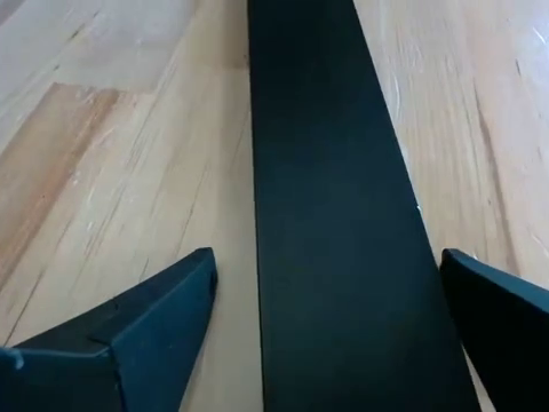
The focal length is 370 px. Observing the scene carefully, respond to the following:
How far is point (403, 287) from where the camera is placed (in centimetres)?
9.1

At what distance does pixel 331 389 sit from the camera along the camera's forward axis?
0.258 feet

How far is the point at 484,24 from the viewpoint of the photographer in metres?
0.172

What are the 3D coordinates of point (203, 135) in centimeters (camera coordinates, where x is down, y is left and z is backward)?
(-2.6, 2.6, -13.8)

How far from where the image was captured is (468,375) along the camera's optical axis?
0.262 feet

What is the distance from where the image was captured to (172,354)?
7.7 centimetres

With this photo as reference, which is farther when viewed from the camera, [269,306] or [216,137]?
[216,137]

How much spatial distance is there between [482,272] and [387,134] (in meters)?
0.052

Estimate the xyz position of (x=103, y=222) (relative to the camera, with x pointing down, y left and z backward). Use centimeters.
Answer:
(0.5, 5.4, -12.1)

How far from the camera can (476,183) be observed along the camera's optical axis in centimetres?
13.0

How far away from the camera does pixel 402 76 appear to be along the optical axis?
0.156m

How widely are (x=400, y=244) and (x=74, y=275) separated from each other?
0.094 m

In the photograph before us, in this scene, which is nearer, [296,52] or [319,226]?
[319,226]

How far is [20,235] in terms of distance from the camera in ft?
0.391

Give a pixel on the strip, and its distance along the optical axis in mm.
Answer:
(328, 206), 103 mm

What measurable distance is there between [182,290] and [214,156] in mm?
63

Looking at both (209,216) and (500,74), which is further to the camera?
(500,74)

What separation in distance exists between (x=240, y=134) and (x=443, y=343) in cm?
9.5
